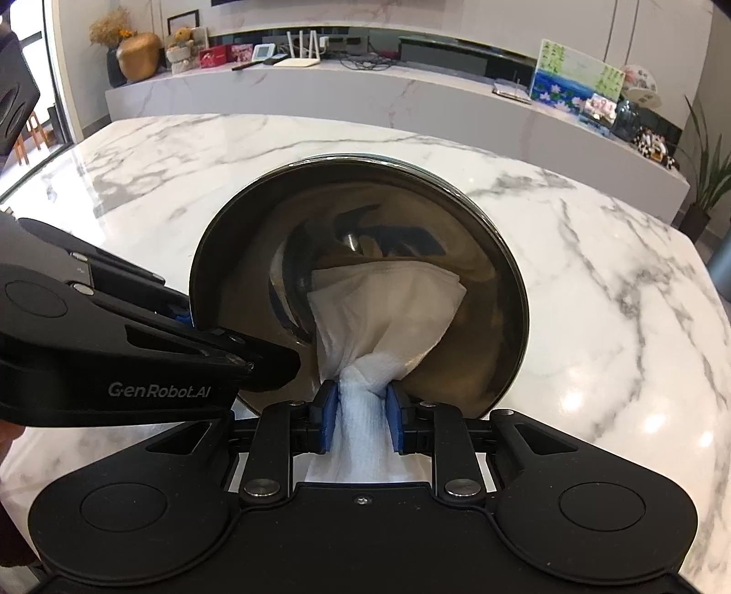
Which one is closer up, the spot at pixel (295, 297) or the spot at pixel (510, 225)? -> That's the spot at pixel (295, 297).
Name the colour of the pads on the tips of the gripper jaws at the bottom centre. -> The pads on the gripper jaws are blue.
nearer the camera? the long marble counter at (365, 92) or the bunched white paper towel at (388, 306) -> The bunched white paper towel, by the look of it.
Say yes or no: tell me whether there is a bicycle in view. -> No, there is no bicycle in view.
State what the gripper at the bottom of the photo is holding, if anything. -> The gripper is holding a bunched white cloth or paper towel between its jaws.
